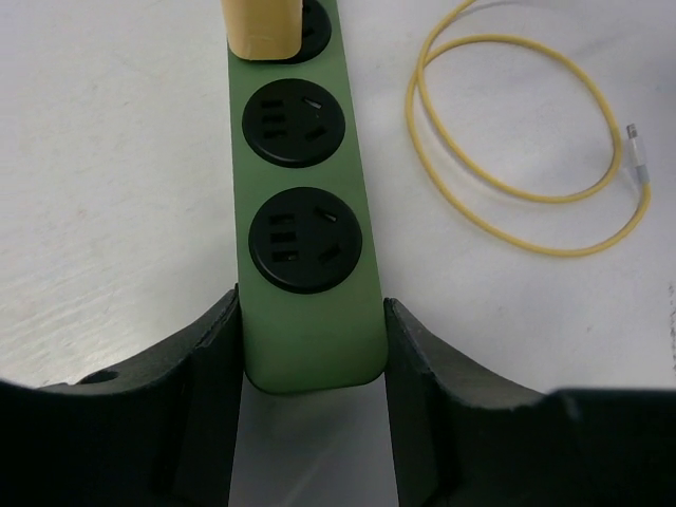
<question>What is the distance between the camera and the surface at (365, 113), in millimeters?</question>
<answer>193 millimeters</answer>
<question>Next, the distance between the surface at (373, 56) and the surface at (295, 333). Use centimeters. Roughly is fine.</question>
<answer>15 centimeters</answer>
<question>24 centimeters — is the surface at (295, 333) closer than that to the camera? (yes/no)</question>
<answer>yes</answer>
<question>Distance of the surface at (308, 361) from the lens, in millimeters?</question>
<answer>123 millimeters</answer>
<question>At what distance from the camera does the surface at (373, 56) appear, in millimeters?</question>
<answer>205 millimeters</answer>
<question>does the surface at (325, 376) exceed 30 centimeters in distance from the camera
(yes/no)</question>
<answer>no</answer>
